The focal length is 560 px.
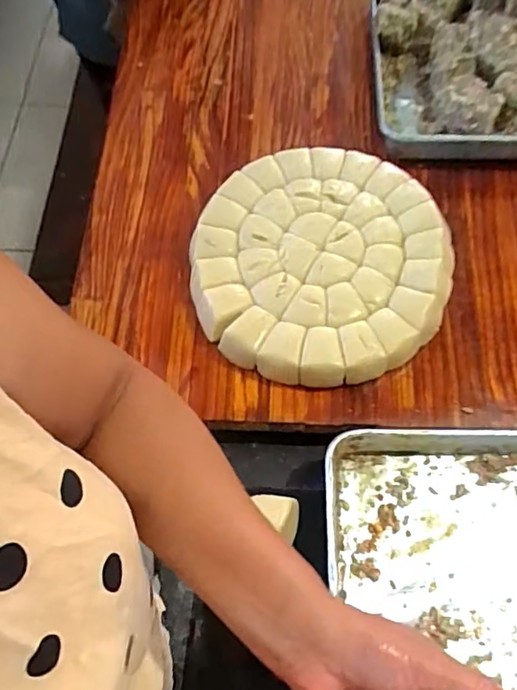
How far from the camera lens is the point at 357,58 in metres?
0.998

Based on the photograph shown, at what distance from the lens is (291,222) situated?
2.406 feet

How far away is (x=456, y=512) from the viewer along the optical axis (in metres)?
0.599

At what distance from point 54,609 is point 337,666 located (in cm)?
15.5

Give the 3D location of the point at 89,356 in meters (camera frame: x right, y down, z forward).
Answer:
(-0.096, 0.009, 0.331)

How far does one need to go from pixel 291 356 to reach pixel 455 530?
0.877ft

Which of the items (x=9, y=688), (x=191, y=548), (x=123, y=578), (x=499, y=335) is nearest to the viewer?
(x=9, y=688)

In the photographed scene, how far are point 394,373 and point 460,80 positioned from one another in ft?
1.492

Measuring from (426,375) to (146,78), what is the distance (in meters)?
0.647

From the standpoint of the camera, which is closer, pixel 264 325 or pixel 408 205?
pixel 264 325

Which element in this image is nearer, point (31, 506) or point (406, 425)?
point (31, 506)

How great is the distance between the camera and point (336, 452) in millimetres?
611

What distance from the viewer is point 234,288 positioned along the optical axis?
27.26 inches

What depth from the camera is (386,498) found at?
1.973 feet

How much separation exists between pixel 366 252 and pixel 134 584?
50.6cm

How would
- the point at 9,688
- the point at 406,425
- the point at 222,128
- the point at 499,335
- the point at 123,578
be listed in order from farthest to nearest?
the point at 222,128, the point at 499,335, the point at 406,425, the point at 123,578, the point at 9,688

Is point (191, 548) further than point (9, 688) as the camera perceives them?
Yes

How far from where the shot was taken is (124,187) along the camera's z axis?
846 millimetres

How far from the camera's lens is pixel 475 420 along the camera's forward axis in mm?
632

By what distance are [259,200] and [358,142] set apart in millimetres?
203

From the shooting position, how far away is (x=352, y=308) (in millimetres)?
668

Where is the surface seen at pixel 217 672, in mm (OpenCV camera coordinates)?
(-43, 339, 536)

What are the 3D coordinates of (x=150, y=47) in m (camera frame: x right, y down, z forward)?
(-0.162, -0.446, 0.980)
